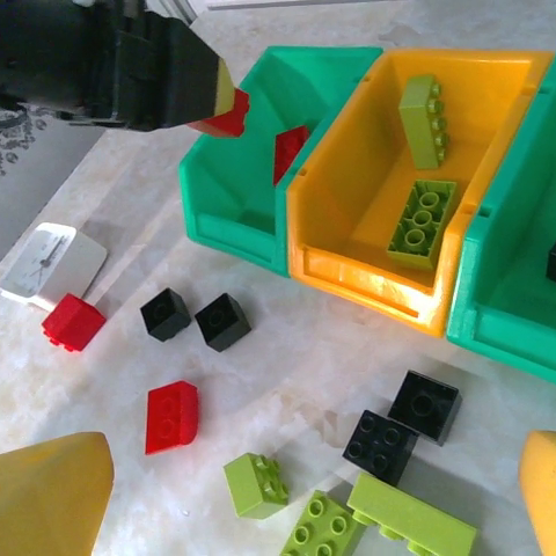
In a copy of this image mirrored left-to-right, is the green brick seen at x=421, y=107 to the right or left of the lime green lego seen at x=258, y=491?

left

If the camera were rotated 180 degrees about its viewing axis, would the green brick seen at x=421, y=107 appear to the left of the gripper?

yes

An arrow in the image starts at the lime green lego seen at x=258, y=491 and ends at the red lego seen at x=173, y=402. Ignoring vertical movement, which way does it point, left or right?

left

